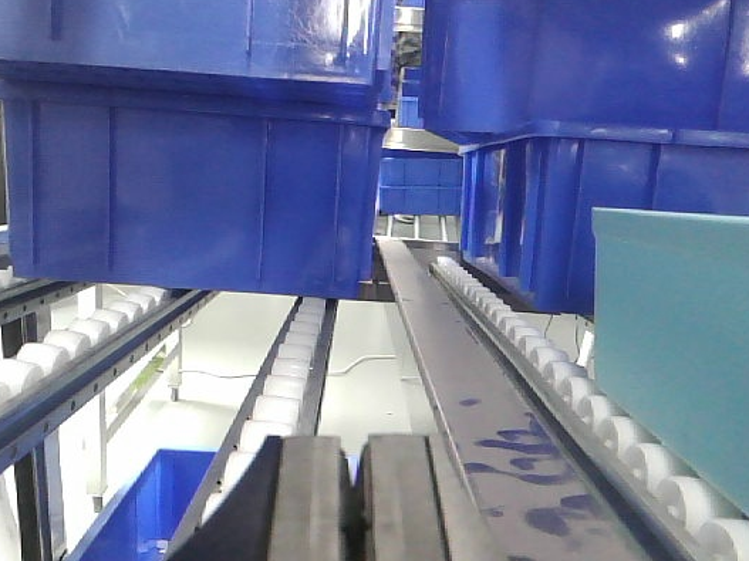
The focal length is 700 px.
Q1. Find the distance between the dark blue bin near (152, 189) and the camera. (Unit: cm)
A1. about 62.4 centimetres

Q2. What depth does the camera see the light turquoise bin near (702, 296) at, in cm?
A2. about 30.8 centimetres

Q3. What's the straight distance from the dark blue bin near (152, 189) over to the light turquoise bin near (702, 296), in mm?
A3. about 461 millimetres

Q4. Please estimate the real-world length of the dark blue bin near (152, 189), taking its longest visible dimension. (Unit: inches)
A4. about 12.7 inches

